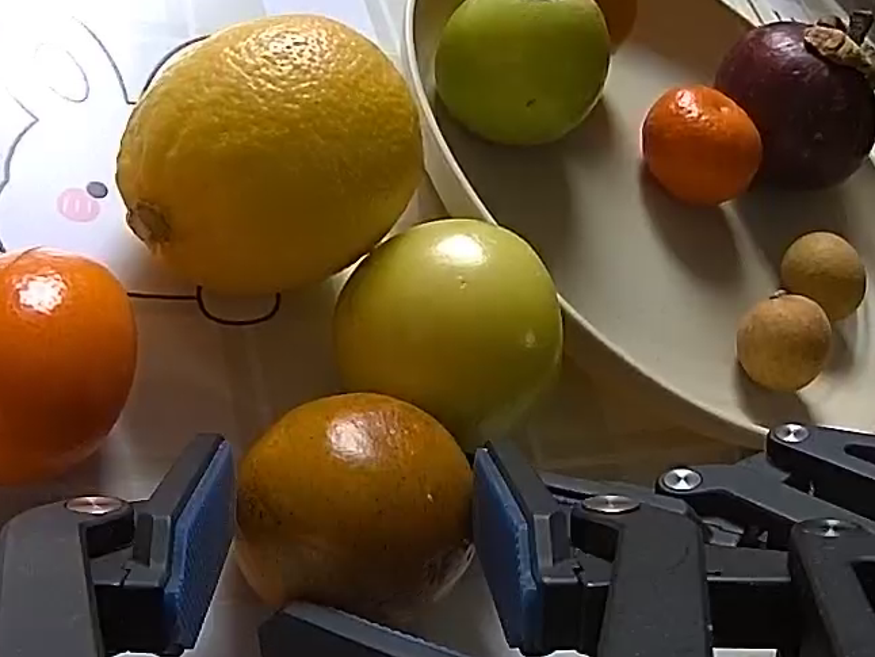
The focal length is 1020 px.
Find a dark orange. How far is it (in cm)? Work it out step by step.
Position in the image: (356, 500)
Opposite edges: (347, 609), (360, 391)
Apparent size = √((360 − 347)² + (609 − 391)²) = 218 px
Actual size ≈ 3.4 cm
Distance = focal length × actual size ÷ apparent size = 1020 × 3.4 ÷ 218 = 15.9 cm
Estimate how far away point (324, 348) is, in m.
0.219
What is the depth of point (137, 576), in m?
0.100
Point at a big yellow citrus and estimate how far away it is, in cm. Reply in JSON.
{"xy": [275, 148], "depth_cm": 18.4}
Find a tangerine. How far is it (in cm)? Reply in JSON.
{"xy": [27, 365], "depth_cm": 15.5}
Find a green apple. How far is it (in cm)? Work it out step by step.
Position in the image: (447, 331)
Opposite edges: (353, 272), (556, 376)
Apparent size = √((556 − 353)² + (376 − 272)²) = 228 px
Actual size ≈ 4.5 cm
Distance = focal length × actual size ÷ apparent size = 1020 × 4.5 ÷ 228 = 20.1 cm
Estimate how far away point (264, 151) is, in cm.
18.3
